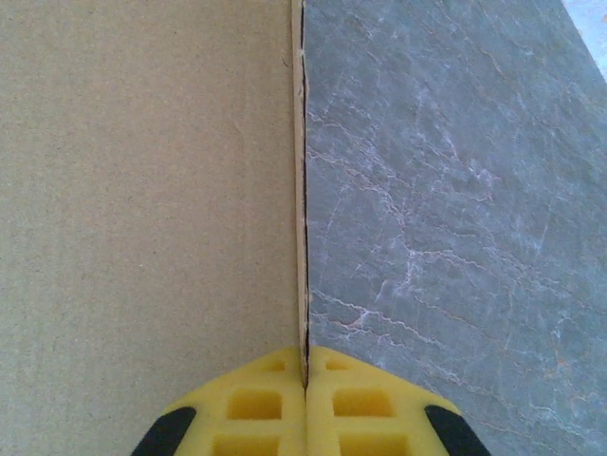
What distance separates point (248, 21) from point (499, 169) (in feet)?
0.602

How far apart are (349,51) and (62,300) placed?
174 millimetres

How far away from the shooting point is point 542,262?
25.9 centimetres

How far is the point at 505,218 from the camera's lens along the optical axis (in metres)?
0.245

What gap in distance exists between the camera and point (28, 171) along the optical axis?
0.402 feet

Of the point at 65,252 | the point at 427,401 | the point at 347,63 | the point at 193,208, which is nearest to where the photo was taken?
the point at 427,401

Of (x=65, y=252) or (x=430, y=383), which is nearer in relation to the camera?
(x=65, y=252)

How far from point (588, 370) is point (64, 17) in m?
0.373

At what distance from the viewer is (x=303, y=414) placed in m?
0.062

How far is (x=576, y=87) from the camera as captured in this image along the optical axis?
1.036 feet

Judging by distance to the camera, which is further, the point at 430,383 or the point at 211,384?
the point at 430,383

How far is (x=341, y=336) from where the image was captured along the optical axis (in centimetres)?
17.3

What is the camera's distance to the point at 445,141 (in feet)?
0.738

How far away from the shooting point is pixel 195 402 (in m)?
0.065

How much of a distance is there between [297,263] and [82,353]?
0.287ft

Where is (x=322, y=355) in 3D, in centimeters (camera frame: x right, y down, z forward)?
(0.4, 3.0, 8.4)

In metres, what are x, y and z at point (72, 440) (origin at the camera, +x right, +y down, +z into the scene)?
(-0.076, 0.070, 0.120)

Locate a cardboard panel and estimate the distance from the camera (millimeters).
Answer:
(143, 190), 139 millimeters
